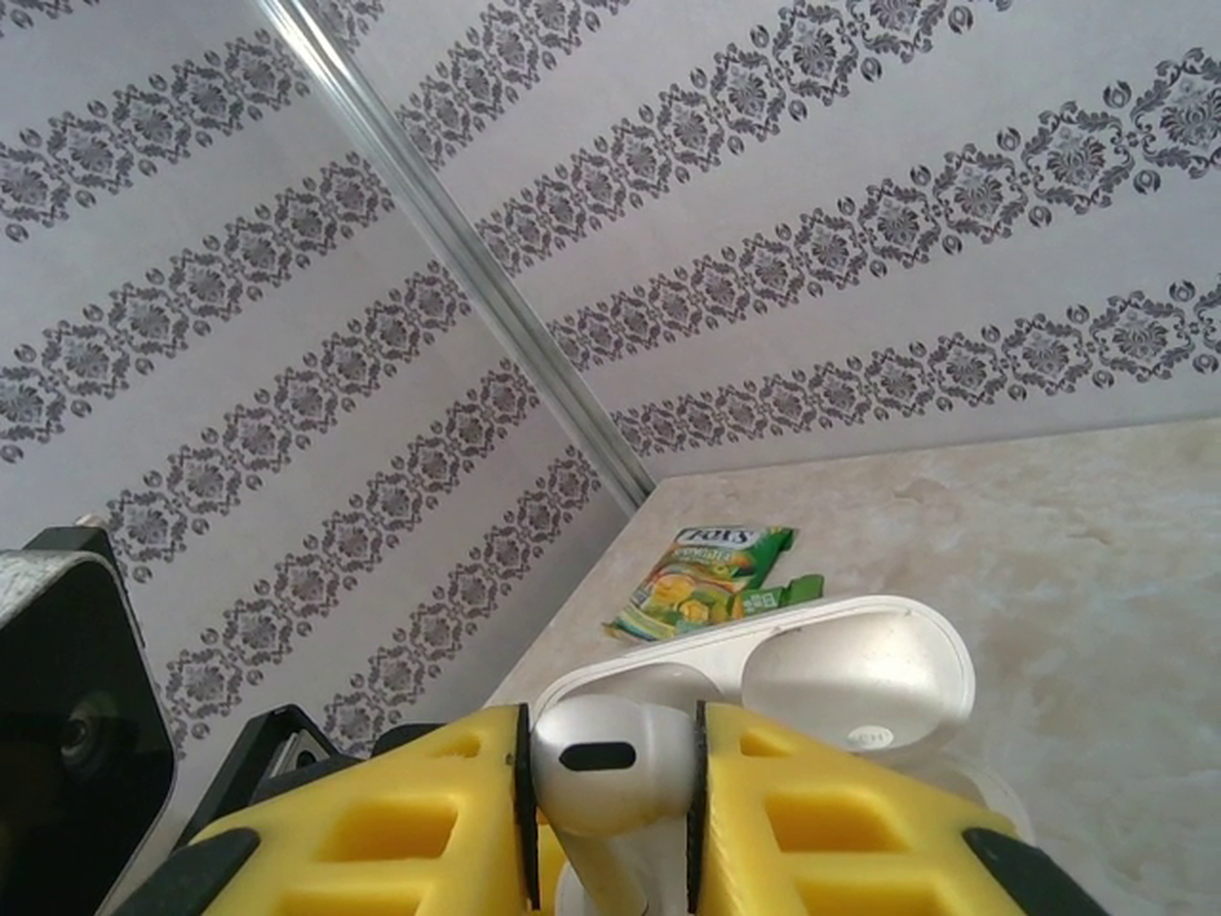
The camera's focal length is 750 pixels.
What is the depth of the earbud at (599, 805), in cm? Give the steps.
Actual size: about 1.6 cm
Opposite edges: (540, 805), (689, 805)
Apparent size = 689 - 540 = 149 px
Distance = focal length * actual size / apparent size = 750 * 1.6 / 149 = 8.1 cm
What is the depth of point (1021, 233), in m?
0.503
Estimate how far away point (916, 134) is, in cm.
50.2
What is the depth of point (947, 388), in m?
0.618
